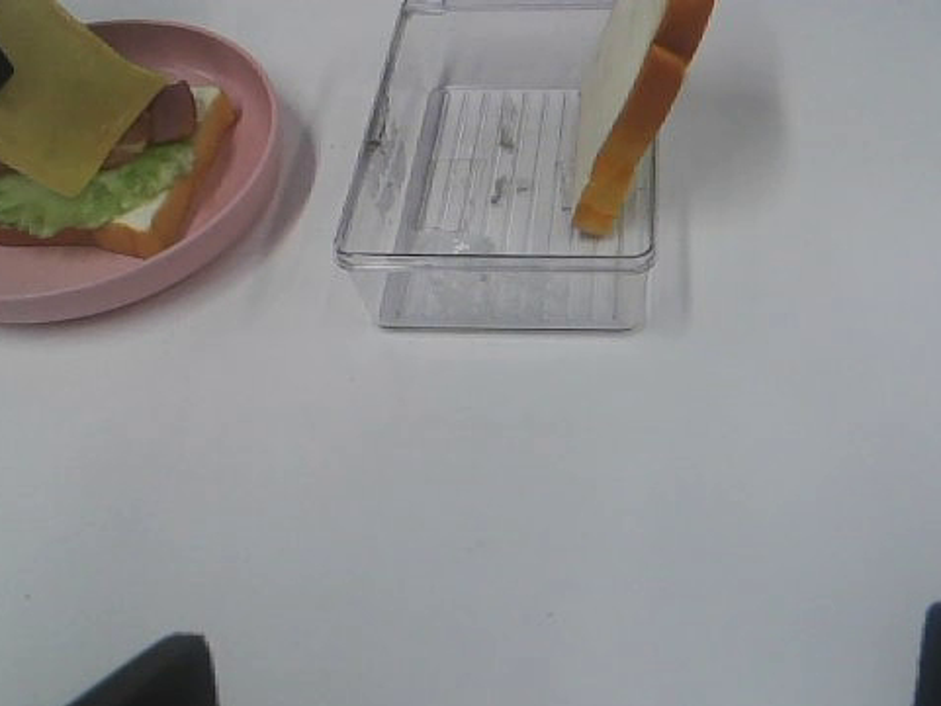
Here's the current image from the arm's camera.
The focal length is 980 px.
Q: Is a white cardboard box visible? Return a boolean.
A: False
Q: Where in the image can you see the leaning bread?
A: [636, 79]
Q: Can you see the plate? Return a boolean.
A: True
